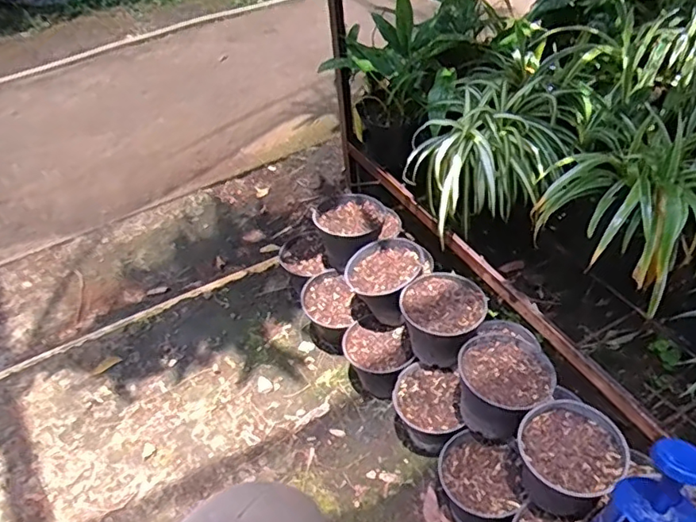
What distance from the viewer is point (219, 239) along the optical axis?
4.210ft

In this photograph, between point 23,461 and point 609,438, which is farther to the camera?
point 23,461

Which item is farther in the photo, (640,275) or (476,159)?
(476,159)

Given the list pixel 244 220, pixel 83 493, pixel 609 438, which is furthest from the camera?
pixel 244 220

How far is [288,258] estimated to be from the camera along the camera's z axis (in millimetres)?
1068

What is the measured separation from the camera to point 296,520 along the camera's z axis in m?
0.473

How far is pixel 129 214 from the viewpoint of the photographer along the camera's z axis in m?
1.353

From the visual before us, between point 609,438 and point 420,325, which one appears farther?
point 420,325

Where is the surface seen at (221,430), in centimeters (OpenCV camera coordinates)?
(-20.3, 27.6, 91.6)

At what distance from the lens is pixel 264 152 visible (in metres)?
1.495

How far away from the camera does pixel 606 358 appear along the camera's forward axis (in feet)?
3.113

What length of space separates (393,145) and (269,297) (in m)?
0.395

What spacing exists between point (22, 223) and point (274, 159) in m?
0.611

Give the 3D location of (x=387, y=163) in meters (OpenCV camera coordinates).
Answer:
(0.086, -0.204, 1.185)

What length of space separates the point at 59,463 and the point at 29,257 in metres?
0.559

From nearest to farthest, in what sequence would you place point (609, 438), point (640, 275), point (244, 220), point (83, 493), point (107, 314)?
point (609, 438), point (640, 275), point (83, 493), point (107, 314), point (244, 220)

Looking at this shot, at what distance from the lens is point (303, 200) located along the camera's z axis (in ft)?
4.496

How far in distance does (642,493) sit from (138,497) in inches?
29.13

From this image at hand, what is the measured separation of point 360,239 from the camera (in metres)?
0.935

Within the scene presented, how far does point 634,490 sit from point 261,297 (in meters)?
0.856

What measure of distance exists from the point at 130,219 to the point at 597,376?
3.503ft

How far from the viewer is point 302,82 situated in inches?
69.22

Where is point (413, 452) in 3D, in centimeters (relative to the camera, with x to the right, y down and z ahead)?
(10.1, 29.4, 84.6)
